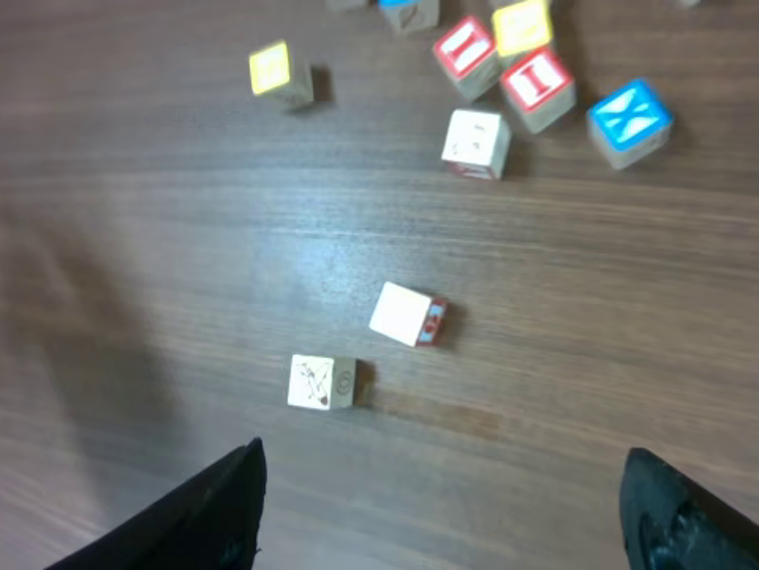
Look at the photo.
Between the claim that the whitish animal cube at (323, 374) is further left than the airplane cube at (628, 117) and the claim that the airplane cube at (628, 117) is further left than the whitish animal cube at (323, 374), which is correct, the first claim or the second claim?
The first claim

Nudging the whitish animal cube at (323, 374) sideways with fingers on its right side in the camera's view: away from the gripper or toward the gripper?
Away from the gripper

To swap the airplane cube at (628, 117) and the cream wooden letter cube at (407, 317), which way should someone at the camera slide the cream wooden letter cube at (407, 317), left or right?
Right

